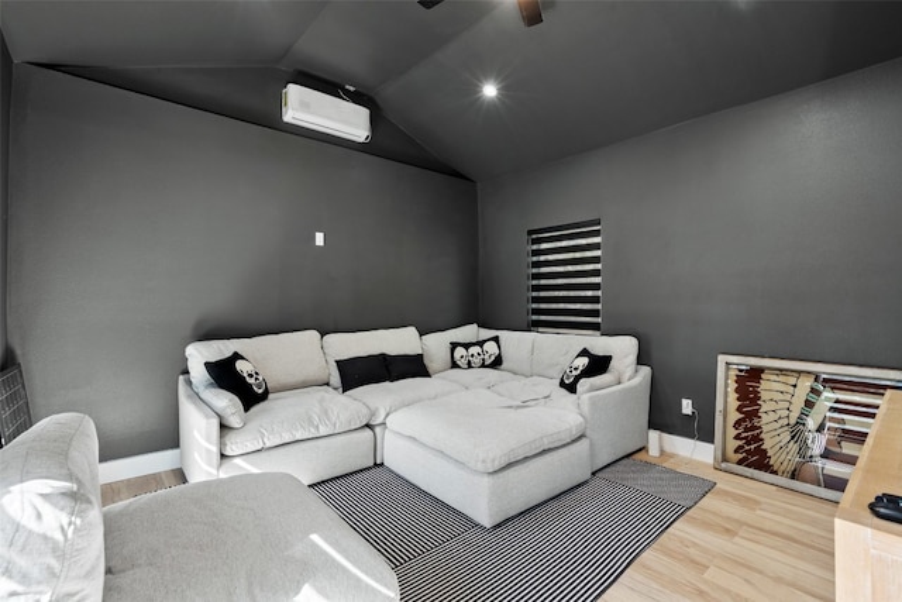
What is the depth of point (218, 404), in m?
2.473
